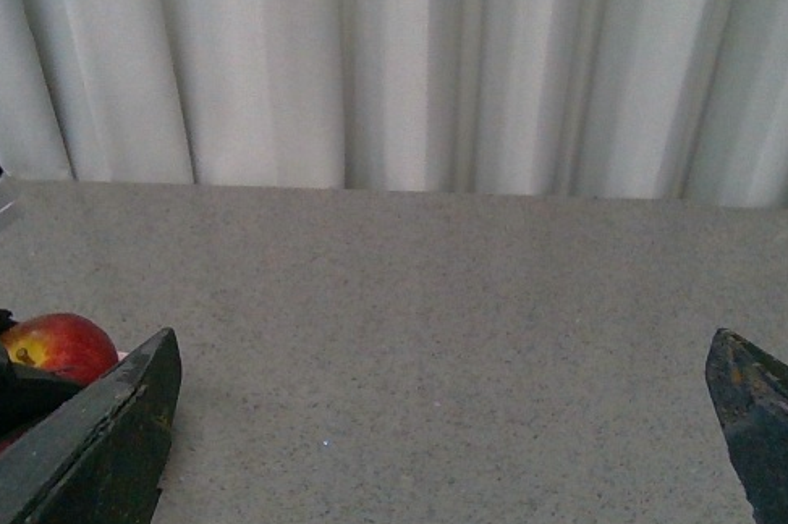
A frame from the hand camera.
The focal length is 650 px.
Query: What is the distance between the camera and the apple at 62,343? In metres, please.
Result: about 0.356 m
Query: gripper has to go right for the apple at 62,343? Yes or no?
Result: no
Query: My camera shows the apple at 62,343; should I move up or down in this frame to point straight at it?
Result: down
